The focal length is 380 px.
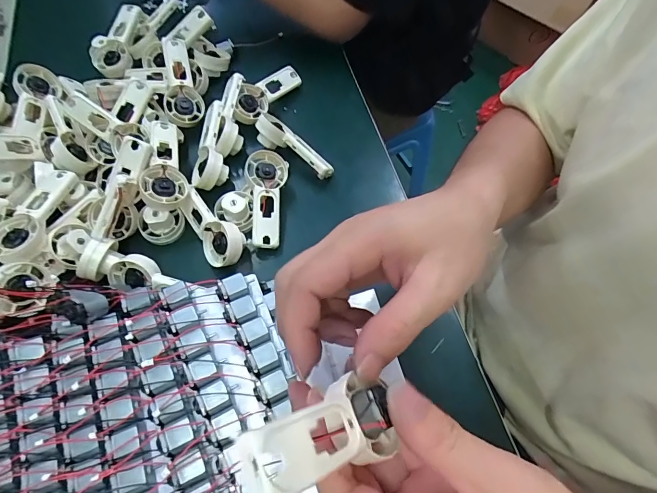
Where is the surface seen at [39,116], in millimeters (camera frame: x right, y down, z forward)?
(-293, -132, 388)

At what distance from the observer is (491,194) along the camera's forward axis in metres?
0.239

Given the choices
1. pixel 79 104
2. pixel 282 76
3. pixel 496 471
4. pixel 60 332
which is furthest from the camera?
pixel 282 76

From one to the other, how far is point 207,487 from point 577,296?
0.882 feet

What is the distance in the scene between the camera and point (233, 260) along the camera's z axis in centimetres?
33.4

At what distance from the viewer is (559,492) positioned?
155mm

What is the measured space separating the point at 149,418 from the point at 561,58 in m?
0.411

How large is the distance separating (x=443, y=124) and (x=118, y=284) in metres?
1.252

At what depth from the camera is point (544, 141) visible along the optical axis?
1.075ft

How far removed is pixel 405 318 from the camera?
18.4cm

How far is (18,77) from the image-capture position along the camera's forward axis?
38.5 cm

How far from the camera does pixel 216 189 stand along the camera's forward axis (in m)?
0.379

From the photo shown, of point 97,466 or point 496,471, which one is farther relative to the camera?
point 97,466

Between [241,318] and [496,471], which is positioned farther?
[241,318]

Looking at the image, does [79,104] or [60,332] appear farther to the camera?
[79,104]

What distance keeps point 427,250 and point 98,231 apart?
0.269 metres

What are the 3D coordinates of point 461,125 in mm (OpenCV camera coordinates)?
(474, -433, 1367)

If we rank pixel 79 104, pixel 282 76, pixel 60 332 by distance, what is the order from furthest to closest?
pixel 282 76 > pixel 79 104 > pixel 60 332

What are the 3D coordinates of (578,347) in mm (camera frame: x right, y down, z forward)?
(176, 71, 269)

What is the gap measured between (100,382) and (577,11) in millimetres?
1552

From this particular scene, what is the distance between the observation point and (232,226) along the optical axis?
334 mm

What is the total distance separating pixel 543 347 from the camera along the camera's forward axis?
30.2 centimetres

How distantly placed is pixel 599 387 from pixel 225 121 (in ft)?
1.272
